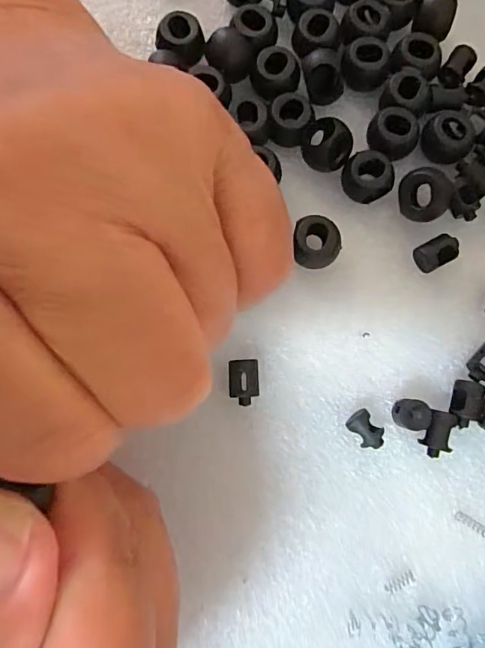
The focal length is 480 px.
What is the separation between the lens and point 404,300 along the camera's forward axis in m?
0.17

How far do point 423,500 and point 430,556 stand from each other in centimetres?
1.7

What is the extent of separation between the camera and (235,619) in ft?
0.50

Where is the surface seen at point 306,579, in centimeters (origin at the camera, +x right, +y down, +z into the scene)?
(2.1, 8.1, 15.4)

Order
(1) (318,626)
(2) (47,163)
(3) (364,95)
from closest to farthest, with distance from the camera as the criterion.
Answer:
(2) (47,163) → (1) (318,626) → (3) (364,95)

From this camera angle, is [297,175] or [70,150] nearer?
[70,150]

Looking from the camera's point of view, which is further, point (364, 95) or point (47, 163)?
point (364, 95)

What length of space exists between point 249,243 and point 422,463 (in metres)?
0.11

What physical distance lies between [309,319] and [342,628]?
0.10 metres

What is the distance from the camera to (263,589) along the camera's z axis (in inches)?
6.04

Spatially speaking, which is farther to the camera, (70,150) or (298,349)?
(298,349)

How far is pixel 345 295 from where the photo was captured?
168 millimetres

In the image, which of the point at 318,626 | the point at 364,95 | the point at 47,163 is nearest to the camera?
the point at 47,163

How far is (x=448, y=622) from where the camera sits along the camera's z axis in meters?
0.15

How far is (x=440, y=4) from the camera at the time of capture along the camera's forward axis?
0.17 m

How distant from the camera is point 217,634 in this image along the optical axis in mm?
152

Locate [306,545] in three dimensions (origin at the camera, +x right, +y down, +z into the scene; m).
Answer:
(0.021, 0.072, 0.156)

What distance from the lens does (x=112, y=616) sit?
91 millimetres

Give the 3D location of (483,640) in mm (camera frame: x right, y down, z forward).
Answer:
(74, 97, 146)

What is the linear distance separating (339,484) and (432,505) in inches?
1.21

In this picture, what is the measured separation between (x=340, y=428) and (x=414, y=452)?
0.084 ft

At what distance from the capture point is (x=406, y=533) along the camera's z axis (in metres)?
0.15
